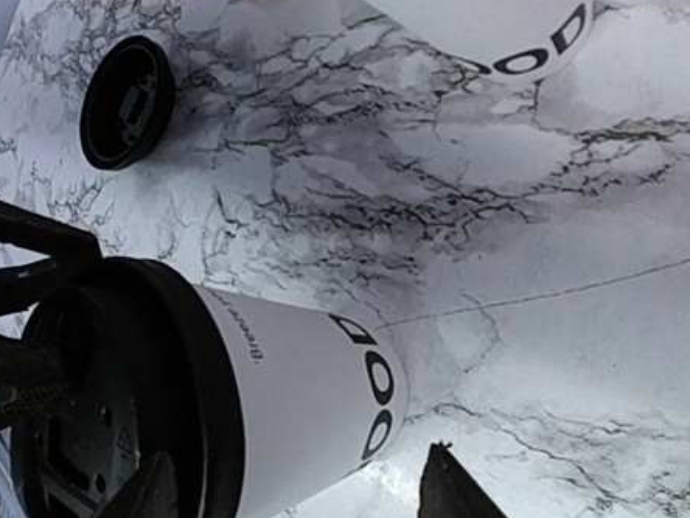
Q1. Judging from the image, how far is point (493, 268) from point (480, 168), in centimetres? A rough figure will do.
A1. 4

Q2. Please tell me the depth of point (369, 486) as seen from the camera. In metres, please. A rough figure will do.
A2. 0.21

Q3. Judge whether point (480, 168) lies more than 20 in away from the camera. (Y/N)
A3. N

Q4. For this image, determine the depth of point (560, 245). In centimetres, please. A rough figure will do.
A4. 18

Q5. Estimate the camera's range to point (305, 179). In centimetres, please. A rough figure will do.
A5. 24

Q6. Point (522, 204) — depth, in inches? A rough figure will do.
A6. 7

